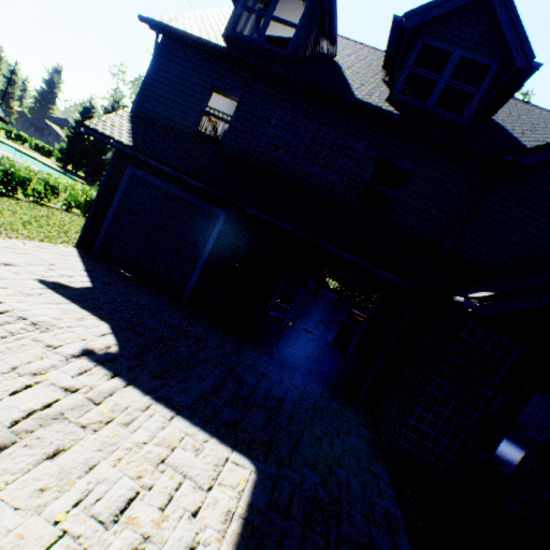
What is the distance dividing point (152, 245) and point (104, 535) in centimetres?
832

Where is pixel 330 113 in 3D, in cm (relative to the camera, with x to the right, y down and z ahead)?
(142, -423, 932)

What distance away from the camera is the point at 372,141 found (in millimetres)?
9140

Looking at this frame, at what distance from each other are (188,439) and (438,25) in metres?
10.9

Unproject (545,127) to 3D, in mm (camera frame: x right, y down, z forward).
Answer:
(8296, -4529, 11274)

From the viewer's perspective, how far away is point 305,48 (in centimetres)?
1053

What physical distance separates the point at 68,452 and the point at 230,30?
11.0 meters

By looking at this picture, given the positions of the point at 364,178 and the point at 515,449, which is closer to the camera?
the point at 364,178

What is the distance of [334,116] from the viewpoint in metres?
9.31

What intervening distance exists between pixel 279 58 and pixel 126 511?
10.7m

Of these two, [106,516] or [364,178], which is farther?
[364,178]

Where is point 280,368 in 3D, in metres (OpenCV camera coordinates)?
(0.13, 2.45, 8.82)

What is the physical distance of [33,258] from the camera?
25.7ft

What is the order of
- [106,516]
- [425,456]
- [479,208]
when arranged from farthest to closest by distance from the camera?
[479,208]
[425,456]
[106,516]

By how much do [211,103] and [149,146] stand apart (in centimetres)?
574

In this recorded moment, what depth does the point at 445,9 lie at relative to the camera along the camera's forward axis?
28.1 feet

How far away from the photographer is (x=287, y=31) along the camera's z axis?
489 inches

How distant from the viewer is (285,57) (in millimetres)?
9741

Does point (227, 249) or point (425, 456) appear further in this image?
point (227, 249)

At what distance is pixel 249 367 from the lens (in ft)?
25.7

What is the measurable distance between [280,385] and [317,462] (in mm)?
2484

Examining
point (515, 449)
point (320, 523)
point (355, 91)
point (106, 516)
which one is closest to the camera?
point (106, 516)

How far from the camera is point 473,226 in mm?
8731
